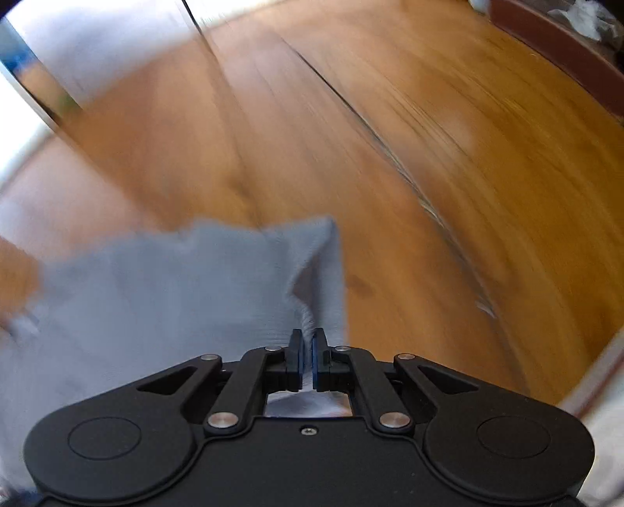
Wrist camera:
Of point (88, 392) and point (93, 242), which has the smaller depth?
Point (88, 392).
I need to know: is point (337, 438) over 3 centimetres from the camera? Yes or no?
Yes.
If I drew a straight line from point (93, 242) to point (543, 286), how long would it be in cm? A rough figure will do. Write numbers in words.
Fifty-one centimetres.
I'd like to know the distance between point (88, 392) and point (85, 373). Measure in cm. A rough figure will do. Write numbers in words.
Two centimetres.
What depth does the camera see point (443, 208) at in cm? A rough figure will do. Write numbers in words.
Twenty-three centimetres.
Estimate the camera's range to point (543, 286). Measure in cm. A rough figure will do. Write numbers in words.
Nineteen centimetres.
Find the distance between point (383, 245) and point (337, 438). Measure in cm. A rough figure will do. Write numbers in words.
Twenty centimetres.
